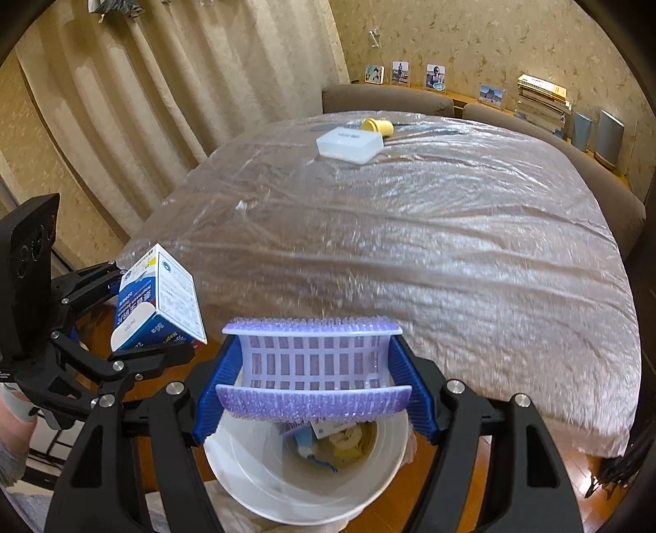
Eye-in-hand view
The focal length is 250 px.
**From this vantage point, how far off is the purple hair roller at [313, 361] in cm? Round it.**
11 cm

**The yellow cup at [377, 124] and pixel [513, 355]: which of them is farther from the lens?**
the yellow cup at [377, 124]

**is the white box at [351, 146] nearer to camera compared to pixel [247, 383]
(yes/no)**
no

